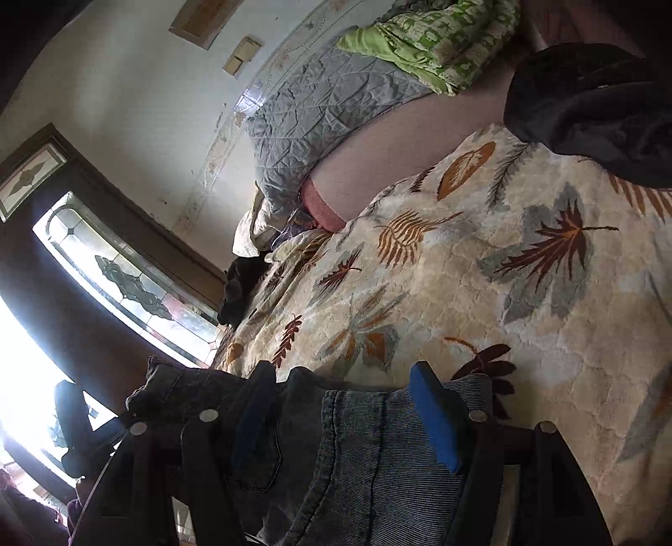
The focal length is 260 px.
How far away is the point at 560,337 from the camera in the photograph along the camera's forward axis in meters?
0.134

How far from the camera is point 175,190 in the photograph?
3.740 feet

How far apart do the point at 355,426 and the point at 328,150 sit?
65.7 cm

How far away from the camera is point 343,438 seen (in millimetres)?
195

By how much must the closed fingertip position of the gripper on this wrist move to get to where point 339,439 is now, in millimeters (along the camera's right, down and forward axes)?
(-2, 86, 67)

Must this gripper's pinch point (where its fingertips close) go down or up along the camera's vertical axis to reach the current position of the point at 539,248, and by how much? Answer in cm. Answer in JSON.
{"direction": "up", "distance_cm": 8.2}

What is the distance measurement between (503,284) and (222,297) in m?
1.461

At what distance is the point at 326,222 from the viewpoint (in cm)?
76.0

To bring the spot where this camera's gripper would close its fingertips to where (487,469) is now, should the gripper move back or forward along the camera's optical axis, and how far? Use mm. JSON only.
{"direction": "back", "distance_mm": 79}

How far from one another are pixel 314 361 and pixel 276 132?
2.183 ft

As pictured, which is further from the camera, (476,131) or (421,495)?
(476,131)

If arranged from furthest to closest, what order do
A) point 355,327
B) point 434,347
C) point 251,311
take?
point 251,311, point 355,327, point 434,347

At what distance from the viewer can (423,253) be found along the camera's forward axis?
0.310m

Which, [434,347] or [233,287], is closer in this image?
[434,347]

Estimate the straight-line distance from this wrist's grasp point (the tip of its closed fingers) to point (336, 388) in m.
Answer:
0.181

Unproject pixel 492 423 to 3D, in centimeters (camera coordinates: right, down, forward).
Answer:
(5.1, 4.3, 6.8)

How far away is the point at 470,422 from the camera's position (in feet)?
0.234

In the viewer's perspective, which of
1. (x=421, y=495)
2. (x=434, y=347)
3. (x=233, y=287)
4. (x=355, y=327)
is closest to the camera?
(x=421, y=495)

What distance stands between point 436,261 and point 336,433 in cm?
21.1

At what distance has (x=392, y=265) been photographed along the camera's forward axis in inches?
15.01

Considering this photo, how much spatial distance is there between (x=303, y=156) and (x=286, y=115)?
6.42 inches

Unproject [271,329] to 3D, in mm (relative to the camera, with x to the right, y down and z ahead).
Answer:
(-160, 76, 577)

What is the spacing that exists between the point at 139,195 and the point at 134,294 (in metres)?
0.652

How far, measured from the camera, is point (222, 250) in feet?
4.595

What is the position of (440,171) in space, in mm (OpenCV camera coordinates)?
(202, -253, 451)

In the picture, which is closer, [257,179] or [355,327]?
[355,327]

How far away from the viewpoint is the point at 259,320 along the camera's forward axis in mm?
683
